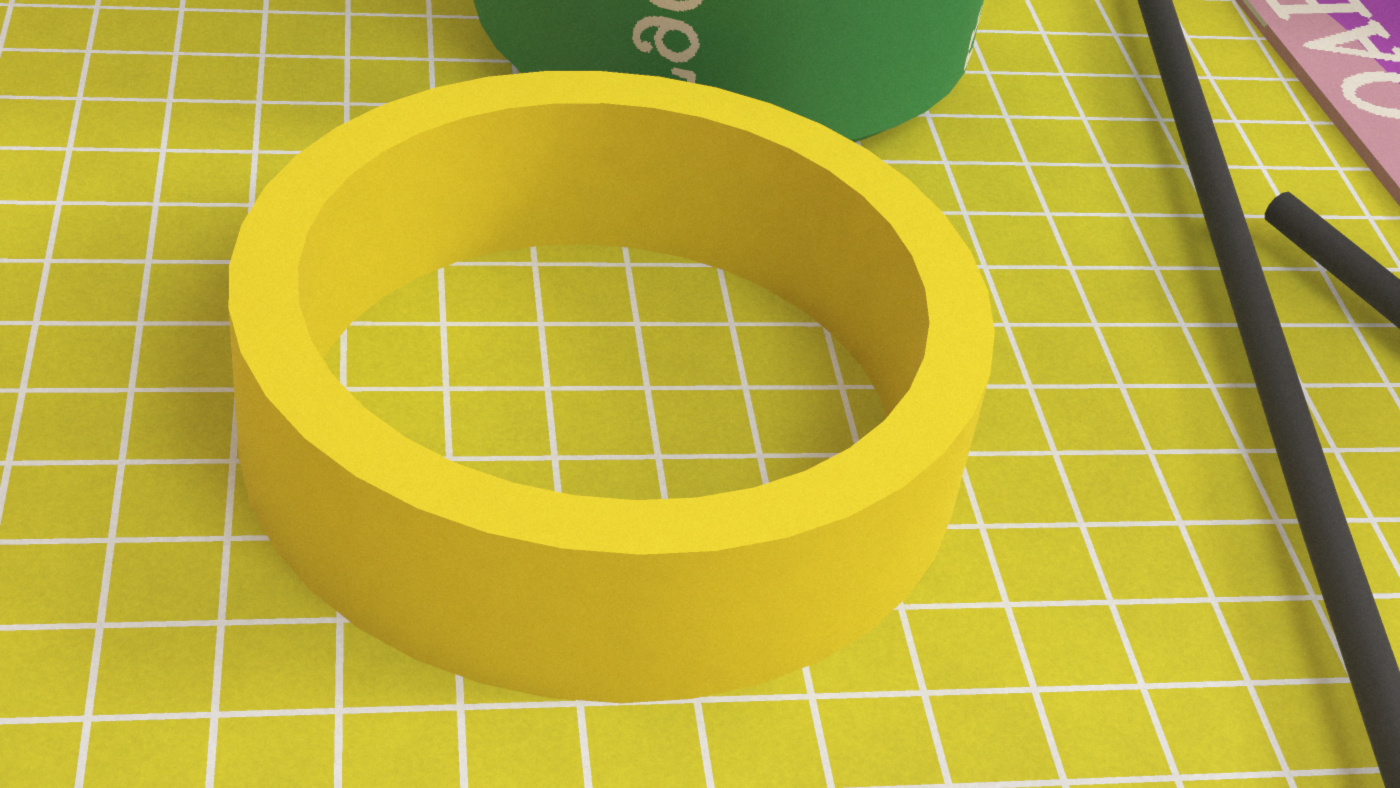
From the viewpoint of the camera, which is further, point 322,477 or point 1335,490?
point 1335,490

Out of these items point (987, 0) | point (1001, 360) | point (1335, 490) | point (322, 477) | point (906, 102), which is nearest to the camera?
point (322, 477)

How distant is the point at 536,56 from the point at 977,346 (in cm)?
9.7

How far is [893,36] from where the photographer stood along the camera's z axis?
0.943 feet

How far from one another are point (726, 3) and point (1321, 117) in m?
0.113

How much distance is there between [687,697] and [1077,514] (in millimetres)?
61

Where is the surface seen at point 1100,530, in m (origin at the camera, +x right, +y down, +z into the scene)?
(0.051, 0.017, 0.247)

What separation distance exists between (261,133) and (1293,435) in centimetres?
15.4

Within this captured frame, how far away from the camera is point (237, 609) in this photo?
22.2 centimetres

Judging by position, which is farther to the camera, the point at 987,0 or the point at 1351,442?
the point at 987,0

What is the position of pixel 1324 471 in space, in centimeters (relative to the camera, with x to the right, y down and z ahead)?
(7.9, 1.0, 24.8)

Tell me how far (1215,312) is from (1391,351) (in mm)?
25

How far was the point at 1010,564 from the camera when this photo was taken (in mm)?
241

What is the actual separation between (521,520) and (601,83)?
8.5 cm

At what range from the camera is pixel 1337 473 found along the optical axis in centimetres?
26.0

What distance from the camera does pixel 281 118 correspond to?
0.295 m

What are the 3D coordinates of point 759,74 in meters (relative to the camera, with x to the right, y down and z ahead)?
(0.009, -0.046, 0.284)

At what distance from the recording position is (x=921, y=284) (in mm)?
243

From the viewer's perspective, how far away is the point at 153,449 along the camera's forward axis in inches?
9.44

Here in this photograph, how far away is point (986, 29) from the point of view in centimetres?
33.8

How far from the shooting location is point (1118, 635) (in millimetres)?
234

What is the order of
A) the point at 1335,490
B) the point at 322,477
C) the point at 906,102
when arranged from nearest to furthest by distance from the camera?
the point at 322,477
the point at 1335,490
the point at 906,102
